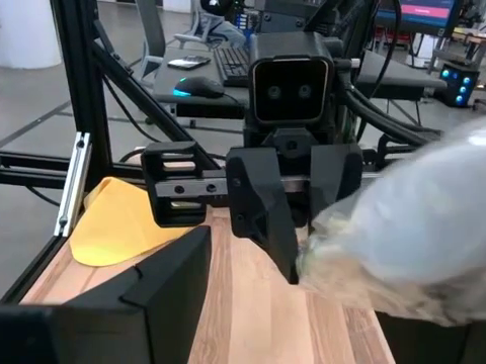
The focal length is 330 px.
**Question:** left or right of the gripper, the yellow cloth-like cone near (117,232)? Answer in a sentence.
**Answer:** In this image, the yellow cloth-like cone near (117,232) sits on the gripper's left.

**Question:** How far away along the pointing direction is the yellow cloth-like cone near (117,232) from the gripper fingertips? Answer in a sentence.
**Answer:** The remaining forward travel before the fingers are even with the yellow cloth-like cone near (117,232) is 28.2 cm.

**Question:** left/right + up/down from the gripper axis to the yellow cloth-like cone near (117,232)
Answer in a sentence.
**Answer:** In the gripper frame, pointing the fingers straight at the yellow cloth-like cone near (117,232) calls for a shift of 18.9 cm left and 15.4 cm down.

